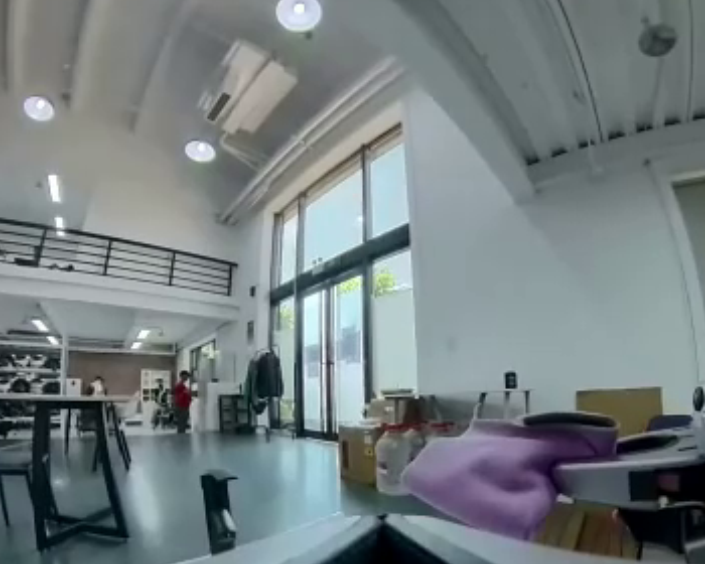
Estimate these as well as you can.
**Question:** If I'm looking through this camera, how far away is the point at (371, 373) in m?
**Answer:** 3.64 metres

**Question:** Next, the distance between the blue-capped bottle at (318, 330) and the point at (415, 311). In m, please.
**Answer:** There isn't a blue-capped bottle in this view.

**Question:** camera to the point at (623, 135) distance pls
In m, please.
**Answer:** 1.90 metres

